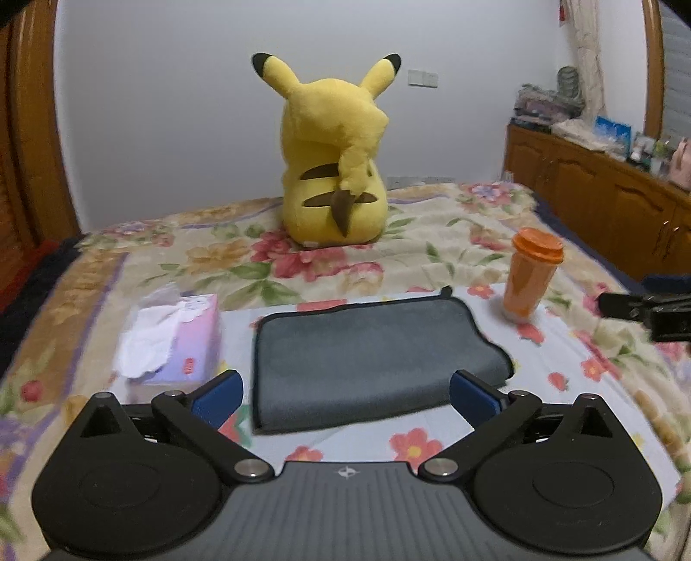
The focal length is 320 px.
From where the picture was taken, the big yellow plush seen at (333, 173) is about 61 cm away.
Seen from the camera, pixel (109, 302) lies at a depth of 48 cm.
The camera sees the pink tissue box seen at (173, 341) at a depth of 32 cm.
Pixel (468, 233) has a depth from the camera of 76 cm.
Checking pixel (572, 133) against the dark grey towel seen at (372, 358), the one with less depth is the dark grey towel seen at (372, 358).
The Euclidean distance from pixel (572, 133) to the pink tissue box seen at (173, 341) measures 178 cm.
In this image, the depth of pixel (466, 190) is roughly 98 cm.
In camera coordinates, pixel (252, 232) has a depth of 74 cm.
